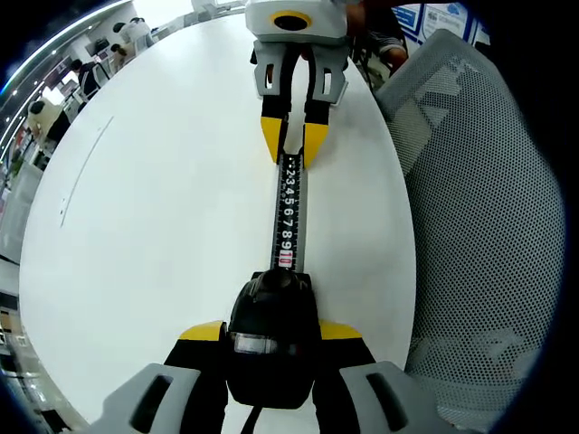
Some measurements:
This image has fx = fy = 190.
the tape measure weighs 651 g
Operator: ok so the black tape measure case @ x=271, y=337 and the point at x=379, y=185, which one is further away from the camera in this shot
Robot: point at x=379, y=185
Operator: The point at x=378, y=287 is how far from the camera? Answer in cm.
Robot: 15.2
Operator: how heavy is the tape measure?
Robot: the tape measure weighs 651 g.
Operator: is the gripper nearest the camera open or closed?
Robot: closed around the tape measure
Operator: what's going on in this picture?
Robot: two grippers with yellow-tipped fingers are holding a black tape measure over a white table, one on its body and the other on the end of the pulled-out tape, with people in the background.
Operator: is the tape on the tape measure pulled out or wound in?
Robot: pulled out
